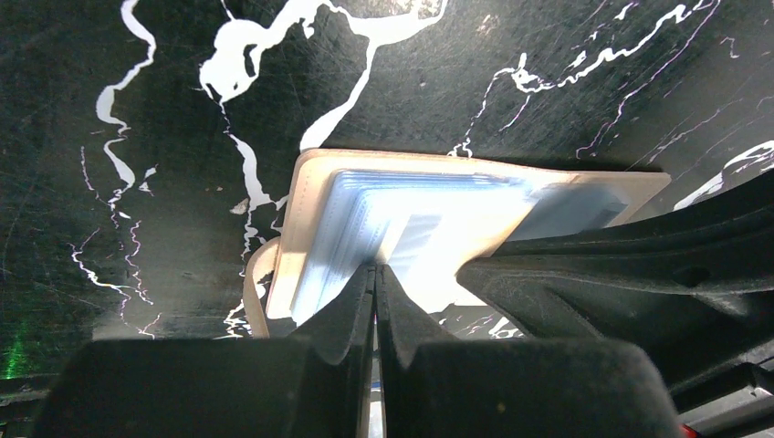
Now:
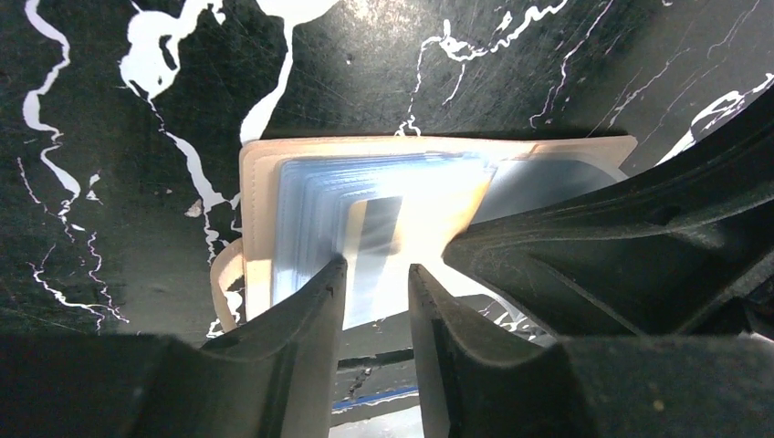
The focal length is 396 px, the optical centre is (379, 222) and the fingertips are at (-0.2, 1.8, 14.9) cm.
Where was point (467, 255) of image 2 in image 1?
[482, 279]
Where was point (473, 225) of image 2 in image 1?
[497, 250]
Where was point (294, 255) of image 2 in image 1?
[330, 257]
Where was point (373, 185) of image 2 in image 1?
[419, 202]
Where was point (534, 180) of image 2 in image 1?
[567, 208]
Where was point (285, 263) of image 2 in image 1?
[319, 263]
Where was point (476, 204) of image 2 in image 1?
[508, 231]
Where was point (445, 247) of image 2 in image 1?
[461, 267]
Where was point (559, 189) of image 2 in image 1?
[587, 218]
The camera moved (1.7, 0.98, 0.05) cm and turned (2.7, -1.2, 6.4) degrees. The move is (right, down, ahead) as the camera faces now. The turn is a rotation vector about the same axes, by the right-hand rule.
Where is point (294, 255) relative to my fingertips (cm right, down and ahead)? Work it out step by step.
Match in image 1: (330, 257)
Lens distortion: small
Corrected for the turn = (330, 257) rotated by (-2.7, 1.2, -6.4) degrees = (343, 281)
Shift in x = 343 - 294 = 49 px
Pixels from centre = 343 - 379 = -36 px
Depth = (focal length * move right - pixels from centre * move ahead) / shift = (396 * 1.7 - (-36) * 0.05) / 49 = (673.2 - (-1.8)) / 49 = 675 / 49 = 13.8 cm
Right of the camera = (x - centre x) * depth / focal length = (294 - 379) * 13.8 / 396 = -3.0 cm
Down from the camera = (y - centre y) * depth / focal length = (255 - 222) * 13.8 / 396 = 1.2 cm
From the fingertips = (right, down, depth) - fingertips = (-3.0, 1.2, 13.8) - (-0.2, 1.8, 14.9) = (-2.8, -0.6, -1.1) cm
Would closing now pinch that exact spot? maybe
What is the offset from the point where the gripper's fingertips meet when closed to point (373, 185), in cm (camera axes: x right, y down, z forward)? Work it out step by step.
Match in image 1: (419, 202)
Lens distortion: small
Corrected for the turn = (419, 202) rotated by (-2.7, 1.2, -6.4) degrees = (426, 216)
Shift in x = 426 - 373 = 53 px
Pixels from centre = 426 - 379 = 47 px
Depth = (focal length * move right - pixels from centre * move ahead) / shift = (396 * 1.7 - 47 * 0.05) / 53 = (673.2 - 2.35) / 53 = 670.85 / 53 = 12.7 cm
Right of the camera = (x - centre x) * depth / focal length = (373 - 379) * 12.7 / 396 = -0.2 cm
Down from the camera = (y - centre y) * depth / focal length = (185 - 222) * 12.7 / 396 = -1.2 cm
From the fingertips = (right, down, depth) - fingertips = (-0.2, -1.2, 12.7) - (-0.2, 1.8, 14.9) = (0.0, -3.0, -2.2) cm
Would closing now pinch that exact spot? no
